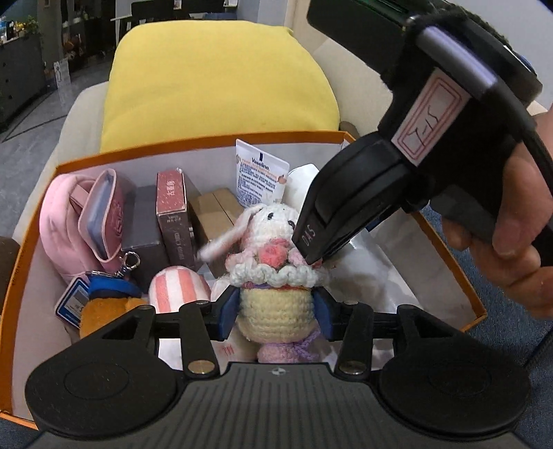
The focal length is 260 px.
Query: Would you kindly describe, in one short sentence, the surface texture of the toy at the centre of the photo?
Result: It has a bumpy, knitted or crocheted yarn texture.
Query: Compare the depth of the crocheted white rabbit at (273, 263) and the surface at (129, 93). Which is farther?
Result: surface at (129, 93)
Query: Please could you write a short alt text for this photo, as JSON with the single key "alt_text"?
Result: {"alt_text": "Black gripper fingers around a soft toy in a box of assorted items, with a hand at the right and a yellow cushion behind."}
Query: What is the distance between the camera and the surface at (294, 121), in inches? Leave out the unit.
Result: 12.2
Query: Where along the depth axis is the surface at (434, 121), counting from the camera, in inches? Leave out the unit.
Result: 2.7
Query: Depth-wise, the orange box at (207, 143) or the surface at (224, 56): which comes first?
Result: orange box at (207, 143)
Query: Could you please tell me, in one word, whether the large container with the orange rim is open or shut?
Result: Open
